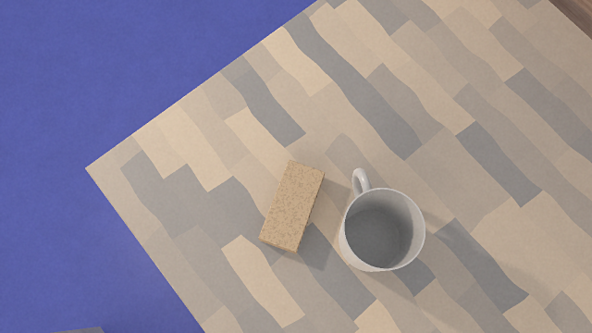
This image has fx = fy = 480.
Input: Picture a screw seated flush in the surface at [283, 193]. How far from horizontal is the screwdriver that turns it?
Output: 90 degrees
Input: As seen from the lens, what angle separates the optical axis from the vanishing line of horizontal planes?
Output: 74 degrees
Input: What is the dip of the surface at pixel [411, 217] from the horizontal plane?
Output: 88 degrees
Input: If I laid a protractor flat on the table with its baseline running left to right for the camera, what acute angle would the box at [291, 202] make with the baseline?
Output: 70 degrees
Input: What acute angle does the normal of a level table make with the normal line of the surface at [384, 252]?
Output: 0 degrees
